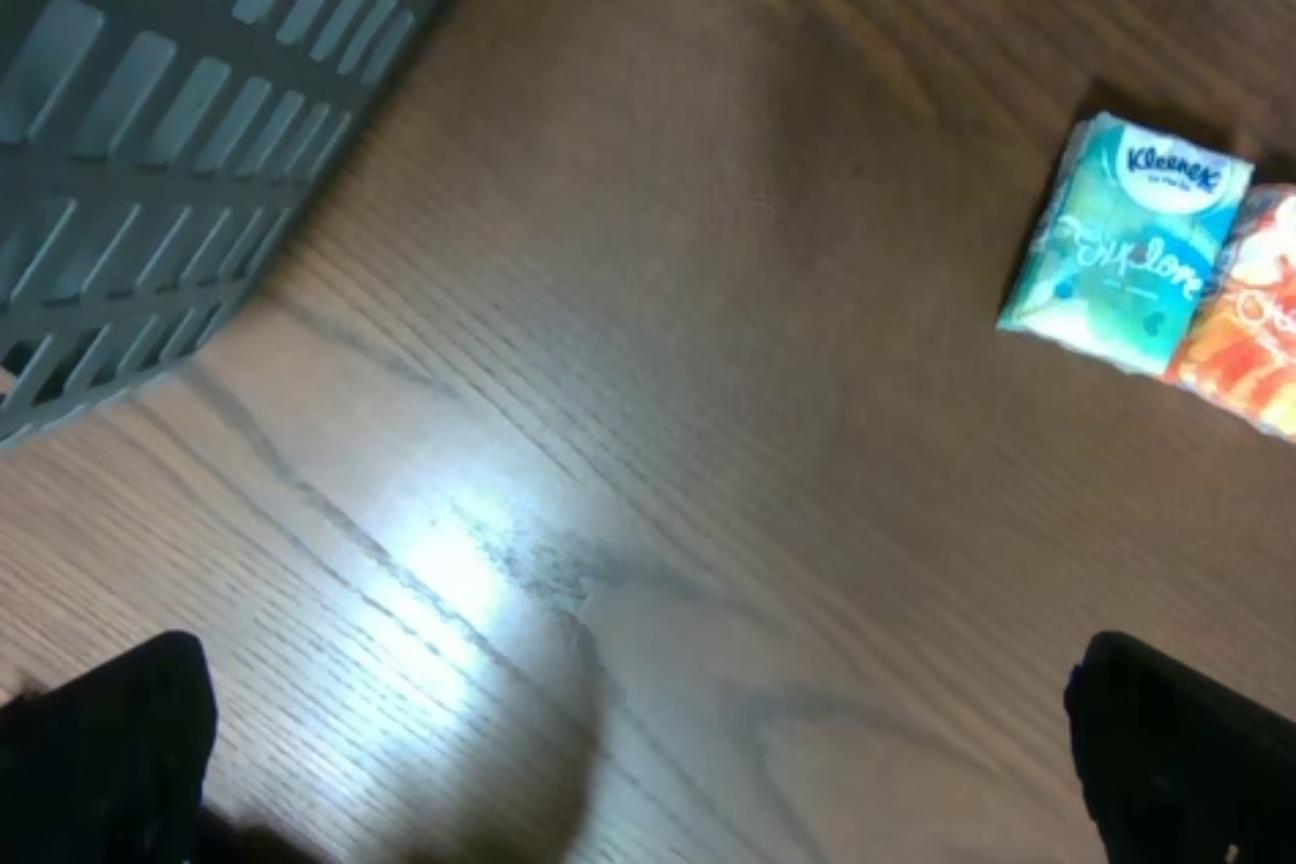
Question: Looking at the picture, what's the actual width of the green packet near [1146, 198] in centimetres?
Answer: Maybe 5.4 cm.

